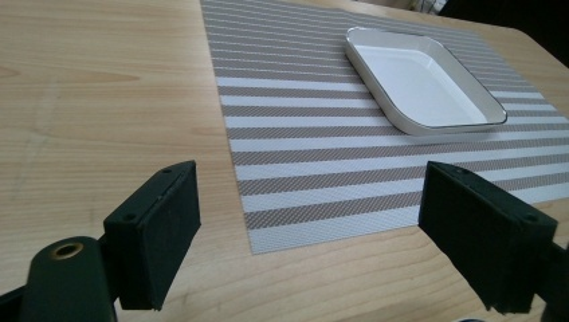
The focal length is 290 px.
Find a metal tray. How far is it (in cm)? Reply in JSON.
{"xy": [435, 101], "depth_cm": 31.6}
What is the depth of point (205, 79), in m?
0.24
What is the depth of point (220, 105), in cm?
22.7
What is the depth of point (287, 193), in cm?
19.5
